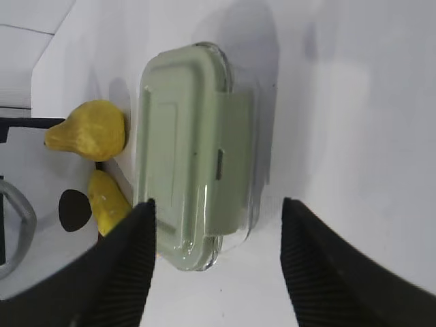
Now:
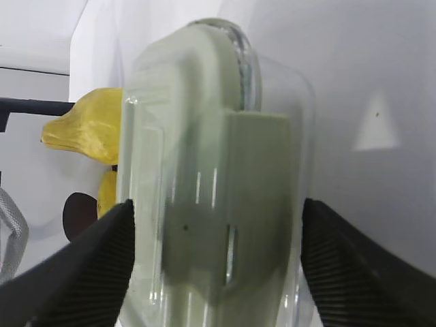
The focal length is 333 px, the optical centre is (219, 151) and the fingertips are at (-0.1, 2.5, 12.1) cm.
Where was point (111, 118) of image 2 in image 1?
[102, 122]
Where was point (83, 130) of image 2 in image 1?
[80, 132]
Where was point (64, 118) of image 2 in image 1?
[63, 124]
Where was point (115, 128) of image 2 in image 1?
[105, 129]
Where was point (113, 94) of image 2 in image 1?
[102, 103]
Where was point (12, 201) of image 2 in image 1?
[21, 194]
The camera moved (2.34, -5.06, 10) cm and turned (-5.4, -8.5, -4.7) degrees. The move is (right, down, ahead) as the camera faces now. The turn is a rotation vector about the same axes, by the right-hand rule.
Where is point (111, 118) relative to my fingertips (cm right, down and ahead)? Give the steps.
Match in image 1: (102, 122)
Lens distortion: small
Without the rotation = (102, 122) rotated by (5.4, 8.5, 4.7) degrees = (158, 84)
Parallax in x = 158 - 111 = 47 px
Pixels from centre = 158 - 219 = -61 px
Depth = (focal length * move right - pixels from centre * move ahead) / parallax = (333 * 2.34 - (-61) * 10) / 47 = (779.22 - (-610)) / 47 = 1389.22 / 47 = 29.6 cm
Right of the camera = (x - centre x) * depth / focal length = (111 - 219) * 29.6 / 333 = -9.6 cm
Down from the camera = (y - centre y) * depth / focal length = (118 - 151) * 29.6 / 333 = -2.9 cm
From the fingertips = (right, down, depth) - fingertips = (-9.6, -2.9, 29.6) - (-0.1, 2.5, 12.1) = (-9.5, -5.4, 17.5) cm
Would closing now pinch that exact spot? no
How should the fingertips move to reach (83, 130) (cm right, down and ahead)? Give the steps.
Match in image 1: (80, 132)
Lens distortion: small
Without the rotation = (80, 132) rotated by (5.4, 8.5, 4.7) degrees = (137, 93)
Parallax in x = 137 - 83 = 54 px
Pixels from centre = 137 - 219 = -82 px
Depth = (focal length * move right - pixels from centre * move ahead) / parallax = (333 * 2.34 - (-82) * 10) / 54 = (779.22 - (-820)) / 54 = 1599.22 / 54 = 29.6 cm
Right of the camera = (x - centre x) * depth / focal length = (83 - 219) * 29.6 / 333 = -12.1 cm
Down from the camera = (y - centre y) * depth / focal length = (130 - 151) * 29.6 / 333 = -1.9 cm
From the fingertips = (right, down, depth) - fingertips = (-12.1, -1.9, 29.6) - (-0.1, 2.5, 12.1) = (-12.0, -4.4, 17.5) cm
Would closing now pinch that exact spot? no
